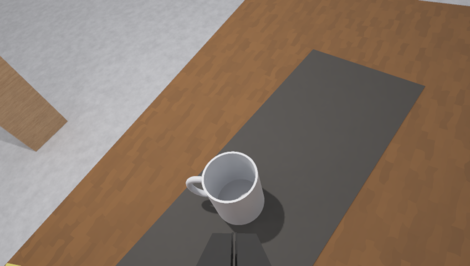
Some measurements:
the spot at pixel (178, 247) L/R of the fingertips: Left
the spot at pixel (372, 214) L/R of the fingertips: Right
the spot at pixel (352, 202) L/R of the fingertips: Right
jaw tip to the mug distance: 40 cm
jaw tips to the spot at pixel (178, 247) forward along the gripper's axis: 34 cm
forward reach from the gripper tips to the spot at pixel (352, 202): 34 cm
